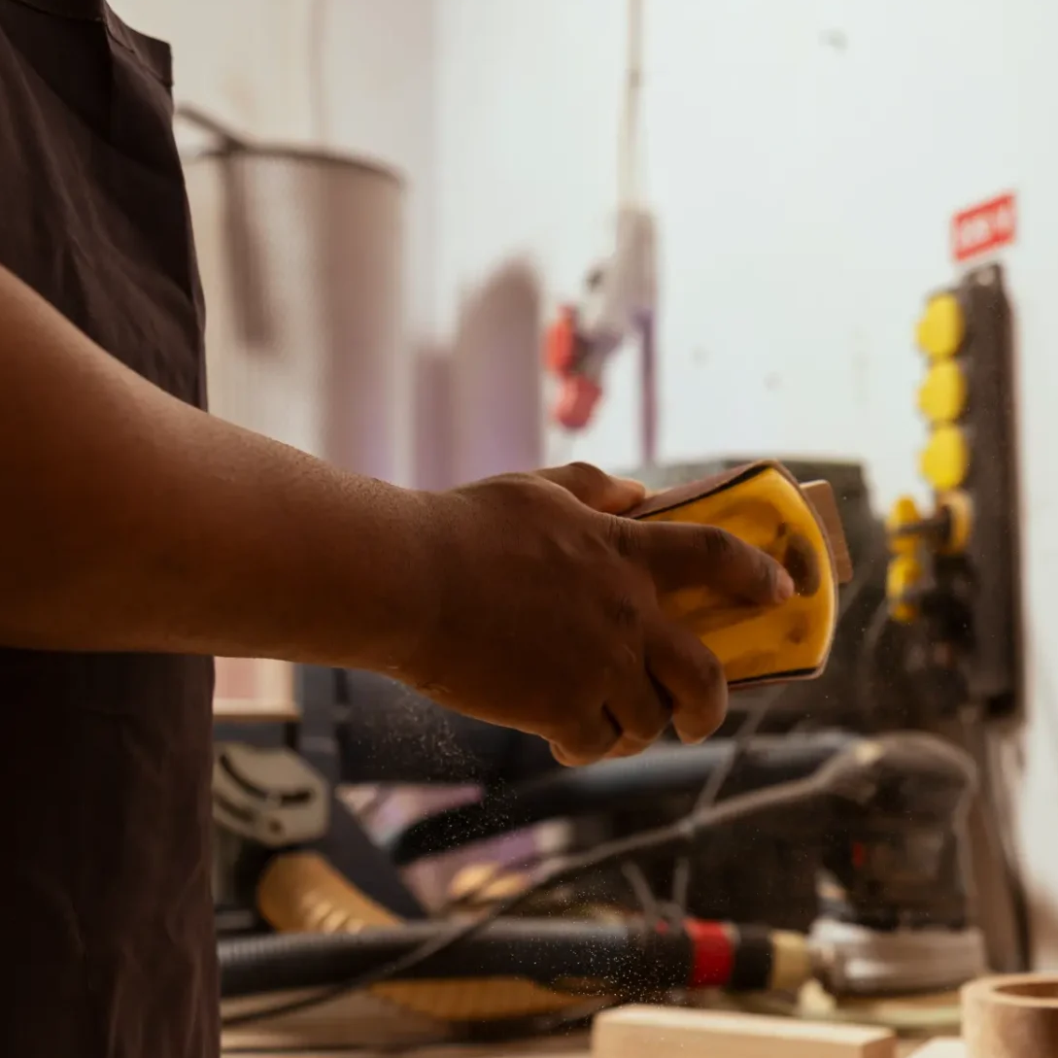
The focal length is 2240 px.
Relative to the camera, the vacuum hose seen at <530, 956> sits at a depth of 5.3 ft.
